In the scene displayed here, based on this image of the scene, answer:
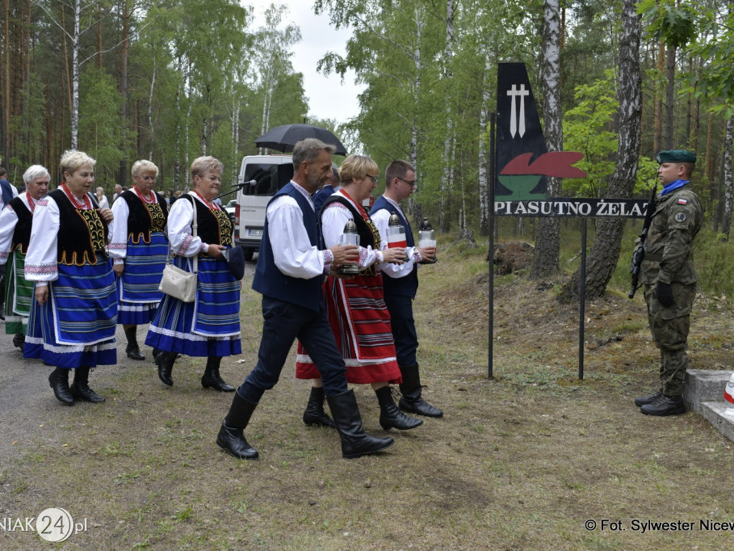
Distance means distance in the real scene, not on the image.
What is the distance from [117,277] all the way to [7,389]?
1502 mm

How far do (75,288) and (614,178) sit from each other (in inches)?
255

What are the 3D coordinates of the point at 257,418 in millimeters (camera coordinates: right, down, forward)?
(-832, 1088, 5316)

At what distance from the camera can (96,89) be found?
92.2 ft

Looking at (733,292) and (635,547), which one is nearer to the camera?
(635,547)

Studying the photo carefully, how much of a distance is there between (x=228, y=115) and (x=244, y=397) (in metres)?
40.4

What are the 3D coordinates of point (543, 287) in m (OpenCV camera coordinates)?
(2.68, 0.18, 10.64)

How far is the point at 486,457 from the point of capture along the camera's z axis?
4586 mm

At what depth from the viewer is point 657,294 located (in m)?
5.45

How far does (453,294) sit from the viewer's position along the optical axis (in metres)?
12.8

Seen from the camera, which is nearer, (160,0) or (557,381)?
(557,381)

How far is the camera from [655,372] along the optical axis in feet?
22.4

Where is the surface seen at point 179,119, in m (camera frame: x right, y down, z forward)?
(-9.26, -7.68, 34.42)

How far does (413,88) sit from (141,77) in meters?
15.7

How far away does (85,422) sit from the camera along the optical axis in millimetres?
4982

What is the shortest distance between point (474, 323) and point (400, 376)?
208 inches

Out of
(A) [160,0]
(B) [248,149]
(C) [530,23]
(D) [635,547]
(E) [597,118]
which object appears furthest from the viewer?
(B) [248,149]

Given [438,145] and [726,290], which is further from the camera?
[438,145]

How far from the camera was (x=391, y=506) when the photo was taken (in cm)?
376

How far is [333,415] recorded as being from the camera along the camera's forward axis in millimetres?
4413

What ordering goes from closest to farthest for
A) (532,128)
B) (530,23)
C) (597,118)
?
1. (532,128)
2. (597,118)
3. (530,23)

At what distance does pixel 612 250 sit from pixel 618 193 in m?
0.72

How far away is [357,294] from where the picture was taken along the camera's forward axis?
4.83m
